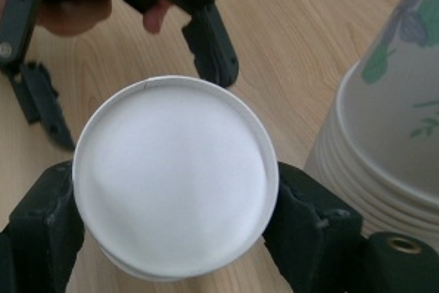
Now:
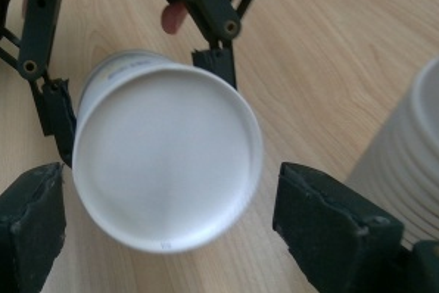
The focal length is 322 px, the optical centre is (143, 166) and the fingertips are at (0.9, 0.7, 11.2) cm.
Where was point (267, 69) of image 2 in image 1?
[243, 54]
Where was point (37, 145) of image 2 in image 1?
[23, 139]
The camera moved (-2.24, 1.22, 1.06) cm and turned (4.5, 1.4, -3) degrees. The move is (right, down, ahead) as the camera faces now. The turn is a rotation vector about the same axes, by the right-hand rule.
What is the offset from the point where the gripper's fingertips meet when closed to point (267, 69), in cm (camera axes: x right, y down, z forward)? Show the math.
Match in image 1: (243, 54)
Lens distortion: small
With the camera's turn undone = (243, 54) rotated by (-4.5, -1.4, 3) degrees = (237, 87)
Disparity in x = 237 - 267 = -30 px
Pixels from centre = 237 - 143 = 94 px
Depth = (focal length * move right - pixels from centre * move ahead) / disparity = (322 * (-2.24) - 94 * 1.06) / (-30) = (-721.28 - 99.64) / (-30) = -820.92 / (-30) = 27.4 cm
Right of the camera = (x - centre x) * depth / focal length = (267 - 143) * 27.4 / 322 = 10.6 cm
Down from the camera = (y - centre y) * depth / focal length = (69 - 166) * 27.4 / 322 = -8.3 cm
From the fingertips = (right, down, depth) - fingertips = (10.6, -8.3, 27.4) - (0.9, 0.7, 11.2) = (9.7, -9.0, 16.2) cm
Between the fingers? no
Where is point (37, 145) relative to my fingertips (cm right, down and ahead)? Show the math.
Match in image 1: (23, 139)
Lens distortion: small
With the camera's turn undone = (23, 139) rotated by (-4.5, -1.4, 3) degrees = (15, 158)
Disparity in x = 15 - 37 = -22 px
Pixels from centre = 15 - 143 = -128 px
Depth = (focal length * move right - pixels from centre * move ahead) / disparity = (322 * (-2.24) - (-128) * 1.06) / (-22) = (-721.28 - (-135.68)) / (-22) = -585.6 / (-22) = 26.6 cm
Right of the camera = (x - centre x) * depth / focal length = (37 - 143) * 26.6 / 322 = -8.8 cm
Down from the camera = (y - centre y) * depth / focal length = (145 - 166) * 26.6 / 322 = -1.7 cm
From the fingertips = (right, down, depth) - fingertips = (-8.8, -1.7, 26.6) - (0.9, 0.7, 11.2) = (-9.7, -2.4, 15.4) cm
Between the fingers? no
